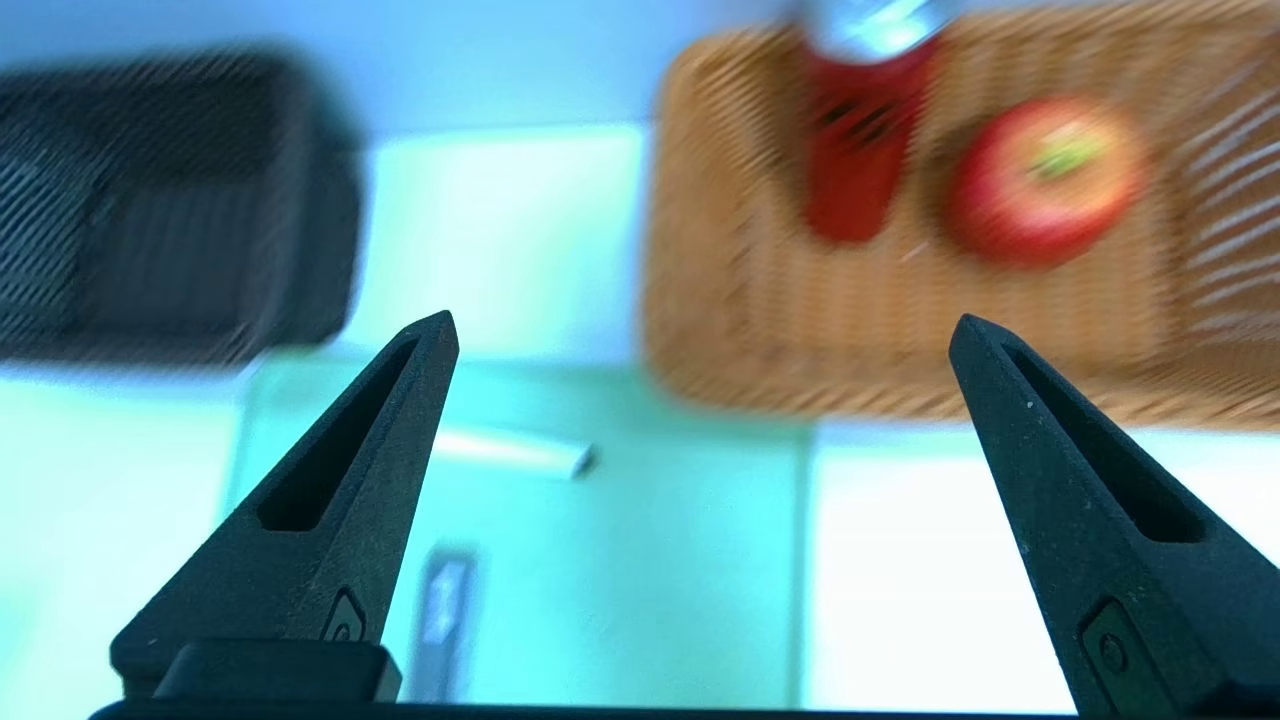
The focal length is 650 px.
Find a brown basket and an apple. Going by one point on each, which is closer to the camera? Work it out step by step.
Brown basket: at (797, 326), depth ≈ 37.6 cm
Apple: at (1046, 188), depth ≈ 28.8 cm
Compare the depths: 28.8 < 37.6
Answer: apple
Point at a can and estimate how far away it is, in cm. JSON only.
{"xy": [868, 36], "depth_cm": 23.8}
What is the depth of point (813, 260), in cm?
38.2
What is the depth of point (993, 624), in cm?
32.5
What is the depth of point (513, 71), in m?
0.388
